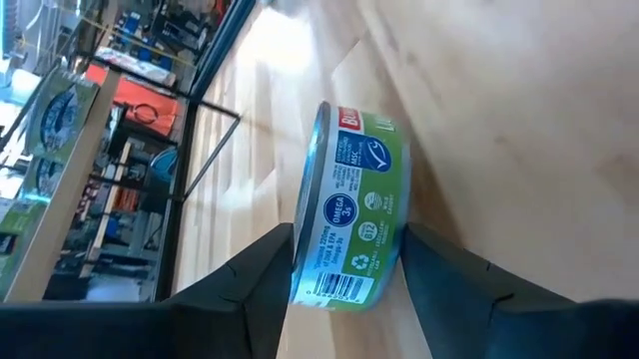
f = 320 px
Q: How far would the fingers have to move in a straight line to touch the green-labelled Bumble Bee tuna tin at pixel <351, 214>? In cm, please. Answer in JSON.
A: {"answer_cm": 1.2}
